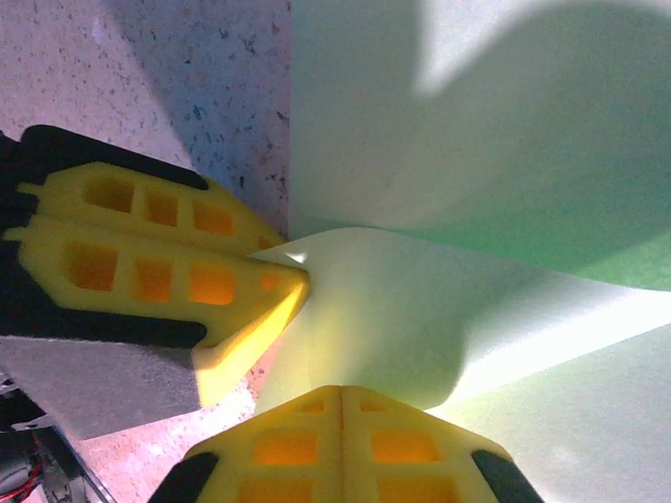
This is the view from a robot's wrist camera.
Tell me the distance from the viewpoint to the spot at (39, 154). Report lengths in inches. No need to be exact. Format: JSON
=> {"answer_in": 3}
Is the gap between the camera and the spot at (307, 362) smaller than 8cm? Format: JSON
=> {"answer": false}
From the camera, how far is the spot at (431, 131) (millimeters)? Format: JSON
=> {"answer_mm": 83}
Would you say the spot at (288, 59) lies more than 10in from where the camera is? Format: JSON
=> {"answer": false}
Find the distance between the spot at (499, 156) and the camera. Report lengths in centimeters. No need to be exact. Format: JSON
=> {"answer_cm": 8}
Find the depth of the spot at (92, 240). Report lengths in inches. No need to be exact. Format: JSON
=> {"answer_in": 3}
